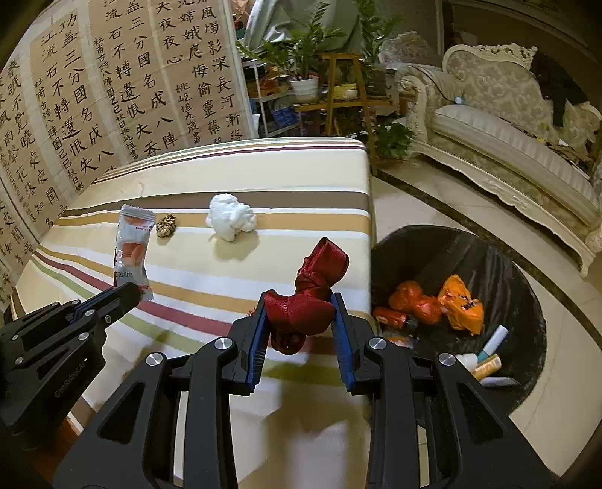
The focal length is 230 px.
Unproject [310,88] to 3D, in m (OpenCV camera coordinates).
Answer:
(0.046, -0.796, 1.009)

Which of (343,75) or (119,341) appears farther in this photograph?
(343,75)

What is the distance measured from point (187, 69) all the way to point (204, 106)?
20.6cm

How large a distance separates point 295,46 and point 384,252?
117.7 cm

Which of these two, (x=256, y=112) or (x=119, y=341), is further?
(x=256, y=112)

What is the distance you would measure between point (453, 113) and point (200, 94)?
1.39 metres

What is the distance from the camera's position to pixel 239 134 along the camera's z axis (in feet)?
3.41

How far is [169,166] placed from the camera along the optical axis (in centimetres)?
38.3

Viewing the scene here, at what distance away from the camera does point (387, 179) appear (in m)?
1.35

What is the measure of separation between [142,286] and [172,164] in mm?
340

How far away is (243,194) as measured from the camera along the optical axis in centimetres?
26.7

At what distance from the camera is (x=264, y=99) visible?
3.800ft

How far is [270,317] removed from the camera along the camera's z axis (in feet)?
0.33

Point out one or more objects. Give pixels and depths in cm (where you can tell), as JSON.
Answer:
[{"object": "white crumpled tissue", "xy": [230, 221], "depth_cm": 19.7}, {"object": "small brown crumpled scrap", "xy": [166, 225], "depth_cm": 23.4}, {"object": "tiled floor", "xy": [564, 395]}, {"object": "black-lined trash bin", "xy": [500, 263], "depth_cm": 24.3}, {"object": "crumpled red ribbon", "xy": [312, 288], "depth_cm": 11.6}]

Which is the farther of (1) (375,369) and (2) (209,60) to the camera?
(2) (209,60)

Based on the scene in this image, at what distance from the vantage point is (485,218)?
40.53 inches

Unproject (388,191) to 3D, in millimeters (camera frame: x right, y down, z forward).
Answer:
(503, -300, 1266)

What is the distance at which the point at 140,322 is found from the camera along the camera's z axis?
0.521 ft
